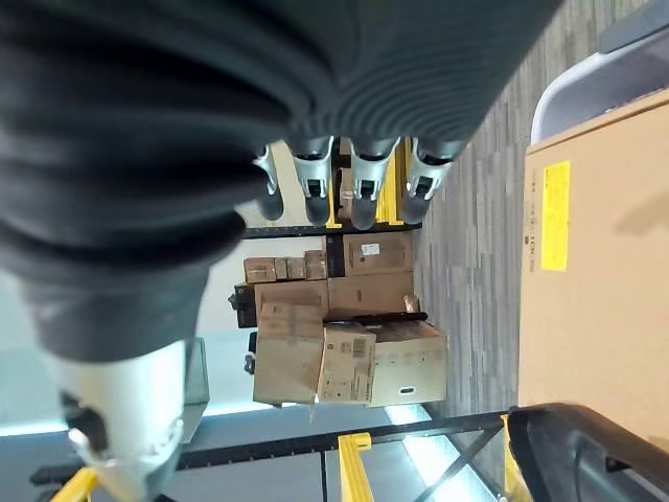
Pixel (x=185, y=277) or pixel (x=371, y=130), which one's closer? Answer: pixel (x=185, y=277)
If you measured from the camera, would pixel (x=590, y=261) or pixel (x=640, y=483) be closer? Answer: pixel (x=640, y=483)
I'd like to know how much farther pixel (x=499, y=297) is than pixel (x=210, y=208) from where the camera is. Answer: 119.4 centimeters
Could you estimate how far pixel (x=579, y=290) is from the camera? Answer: 33.4 centimeters
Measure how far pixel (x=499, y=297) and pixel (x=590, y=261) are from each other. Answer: 103.8 centimeters
